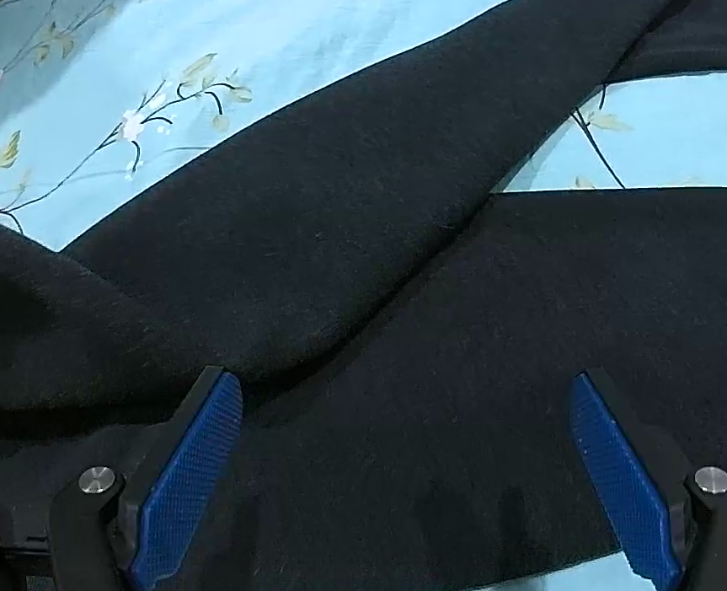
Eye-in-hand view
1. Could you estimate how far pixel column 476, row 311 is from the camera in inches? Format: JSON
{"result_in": 7.1}
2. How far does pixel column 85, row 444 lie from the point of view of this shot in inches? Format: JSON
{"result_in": 7.3}
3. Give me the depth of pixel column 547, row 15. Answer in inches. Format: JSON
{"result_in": 8.7}
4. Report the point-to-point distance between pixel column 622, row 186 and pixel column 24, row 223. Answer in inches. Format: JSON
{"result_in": 12.5}
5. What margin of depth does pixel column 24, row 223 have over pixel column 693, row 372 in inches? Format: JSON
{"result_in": 3.9}
